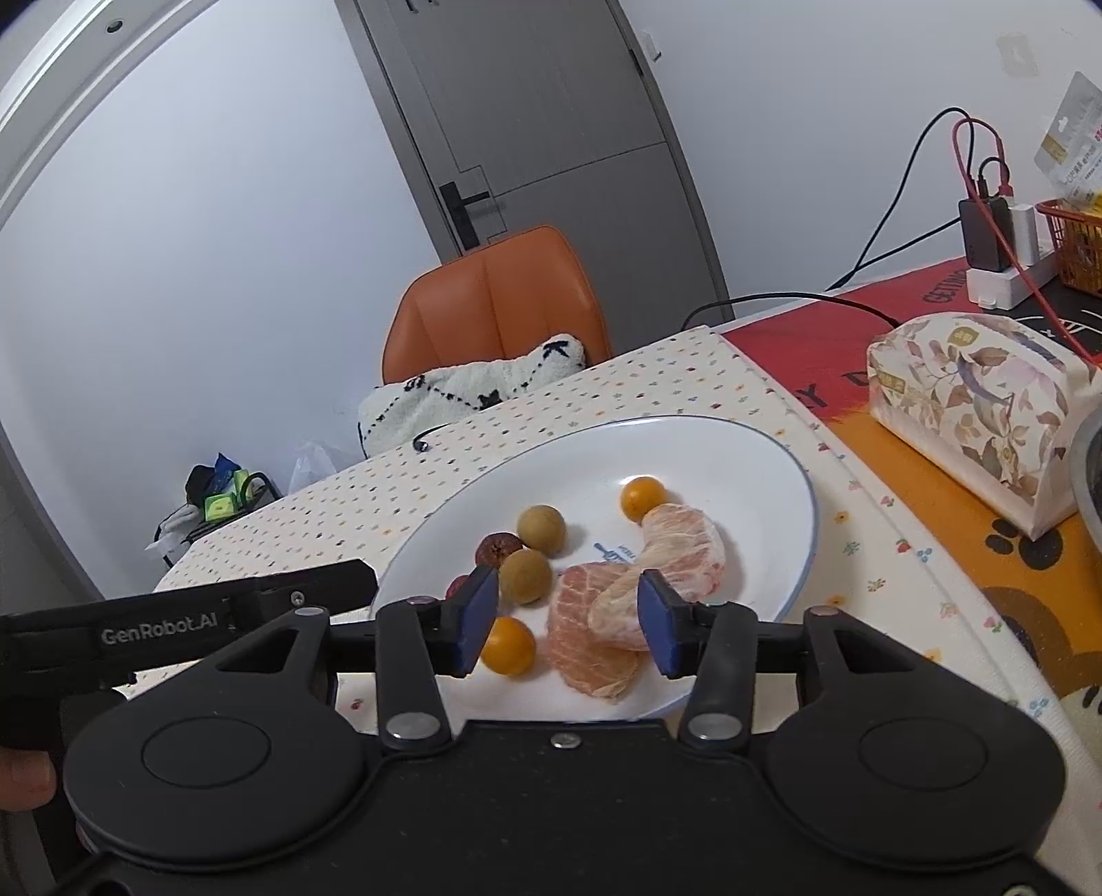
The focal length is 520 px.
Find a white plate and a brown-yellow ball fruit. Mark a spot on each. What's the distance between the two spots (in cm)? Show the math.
White plate: at (721, 468), depth: about 25.2 cm
Brown-yellow ball fruit: at (541, 527), depth: about 26.6 cm
Difference across the image: about 9.6 cm
Depth difference = 26.6 - 25.2 = 1.4 cm
Total distance = sqrt(difference across the image^2 + depth difference^2) = sqrt(9.6^2 + 1.4^2) = 9.7 cm
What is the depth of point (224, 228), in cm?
144.4
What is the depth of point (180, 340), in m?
1.582
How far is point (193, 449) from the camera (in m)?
1.766
